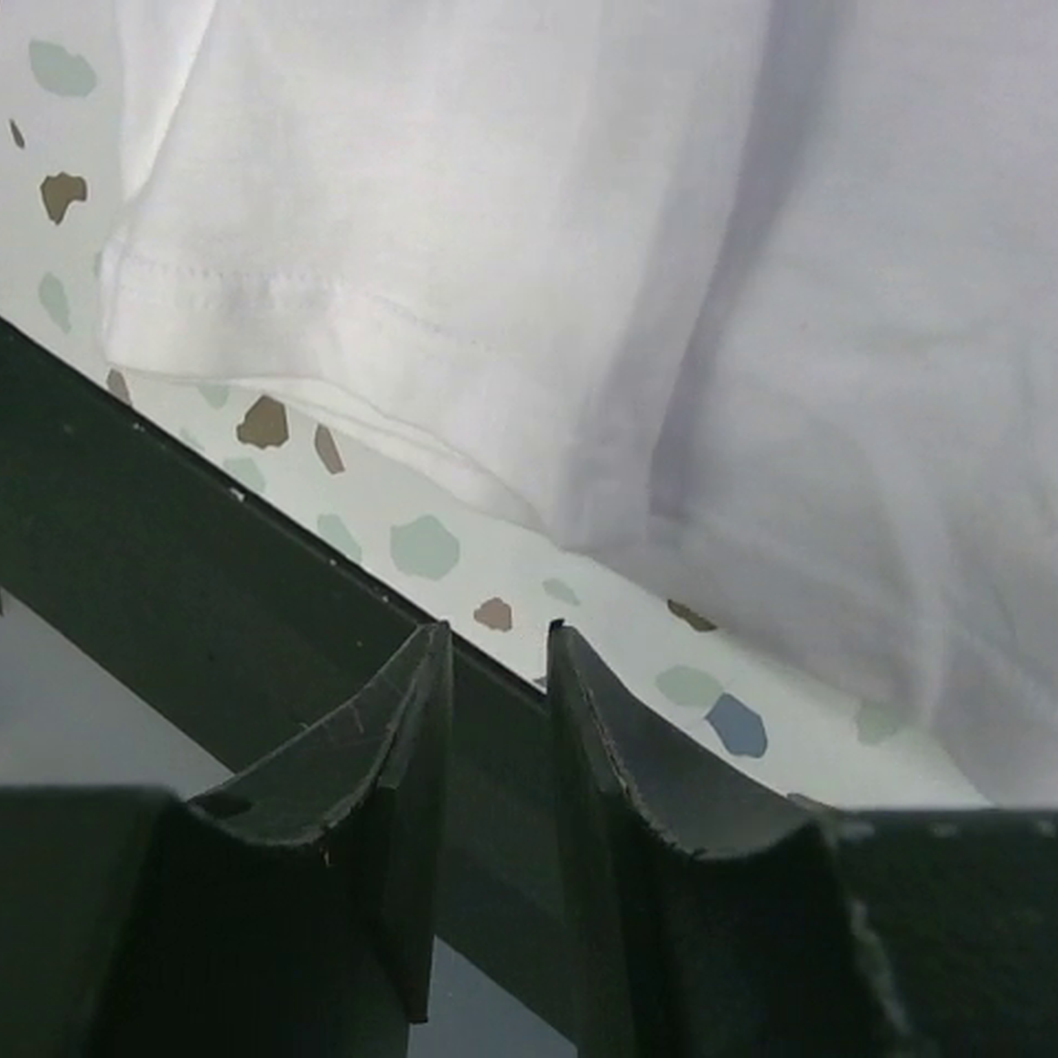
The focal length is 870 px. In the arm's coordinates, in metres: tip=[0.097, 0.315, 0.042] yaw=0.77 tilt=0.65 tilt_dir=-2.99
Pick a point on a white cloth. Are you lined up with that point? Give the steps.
White cloth: pixel (787, 307)
Spot straight below the gripper: (589, 559)
Error right in the picture ≈ 0.032 m
Error up in the picture ≈ 0.056 m
Picture right, in the arm's axes = (cos(yaw), sin(yaw)) = (cos(0.77), sin(0.77)) = (0.718, 0.696)
Picture up, in the arm's axes = (-sin(yaw), cos(yaw)) = (-0.696, 0.718)
Move = error right × picture right + error up × picture up = 0.032 × (0.718, 0.696) + 0.056 × (-0.696, 0.718) = (-0.016, 0.062) m
Goal = tip + move = (0.097, 0.315) + (-0.016, 0.062) = (0.081, 0.377) m
Length of the move = √((-0.016)² + 0.062²) = 0.064 m
Lined up (within 0.02 m)? 0.064 ≥ 0.02, so no
